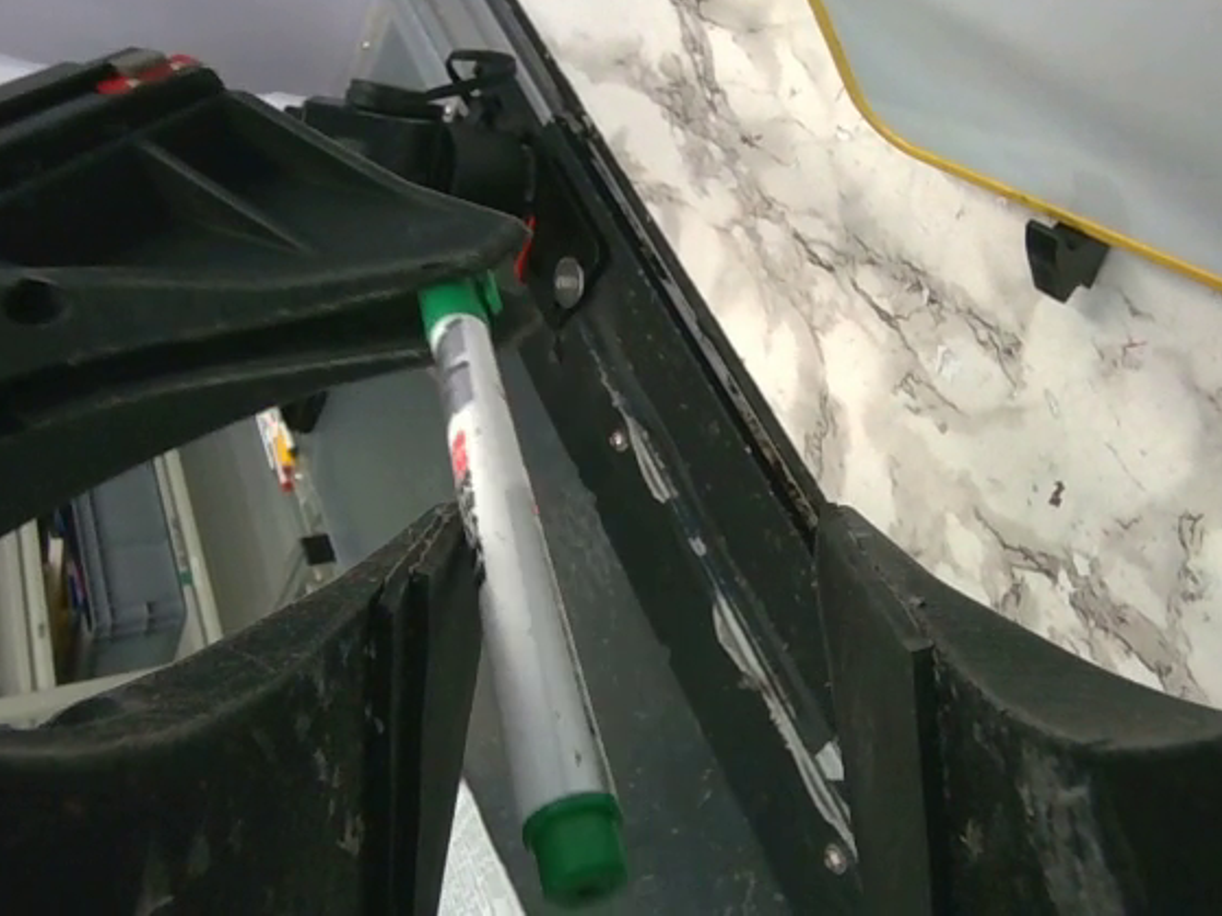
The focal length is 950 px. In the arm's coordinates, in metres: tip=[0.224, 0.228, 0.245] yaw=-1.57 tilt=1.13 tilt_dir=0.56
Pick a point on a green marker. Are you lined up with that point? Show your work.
Green marker: pixel (560, 790)
Going straight down, the gripper lands at: (1216, 451)
Gap right in the picture ≈ 0.030 m (as if seen from straight overhead; perspective puts the point's pixel left of the landing spot)
Gap up in the picture ≈ -0.024 m
Picture right, in the arm's axes = (cos(yaw), sin(yaw)) = (cos(-1.57), sin(-1.57)) = (0.001, -1.000)
Picture up, in the arm's axes = (-sin(yaw), cos(yaw)) = (1.000, 0.001)
Move = gap right × picture right + gap up × picture up = 0.030 × (0.001, -1.000) + (-0.024) × (1.000, 0.001) = (-0.024, -0.030) m
Goal = tip + move = (0.224, 0.228) + (-0.024, -0.030) = (0.200, 0.198) m
Distance to move = √((-0.024)² + (-0.030)²) = 0.038 m
Lined up (within 0.02 m)? 0.038 ≥ 0.02, so no
